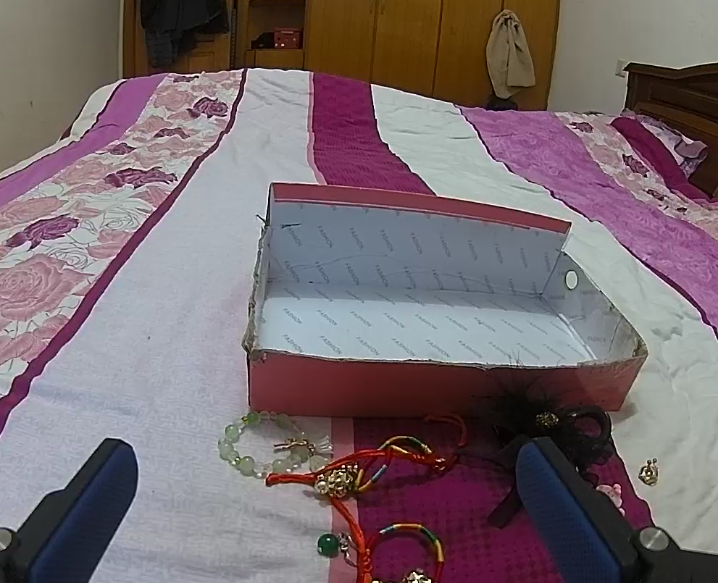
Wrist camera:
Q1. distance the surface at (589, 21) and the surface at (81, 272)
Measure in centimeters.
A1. 283.0 cm

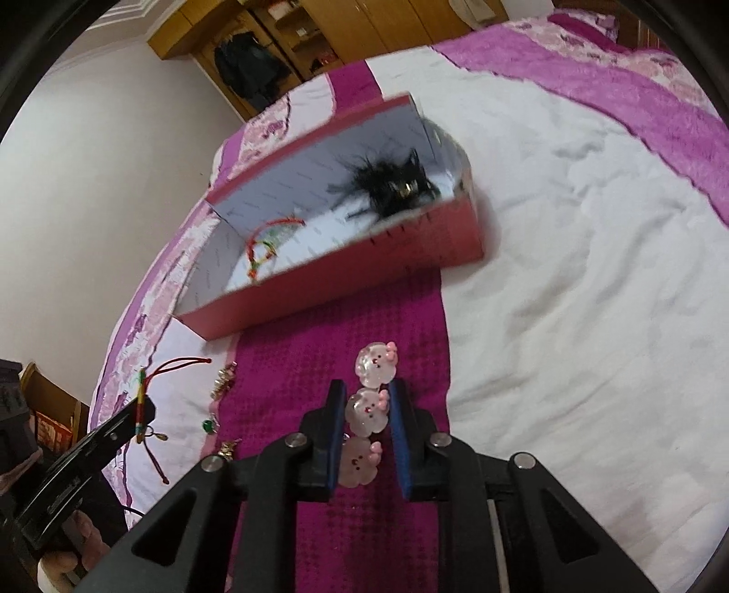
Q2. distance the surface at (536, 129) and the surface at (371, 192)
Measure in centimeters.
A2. 20.8 cm

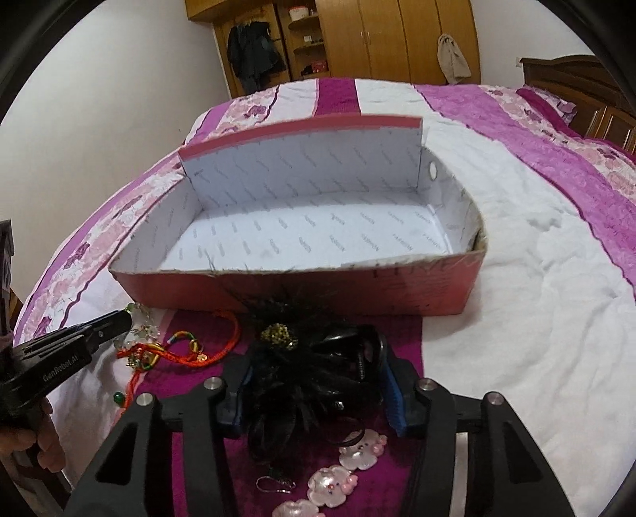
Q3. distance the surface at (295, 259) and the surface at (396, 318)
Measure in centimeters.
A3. 9.0 cm

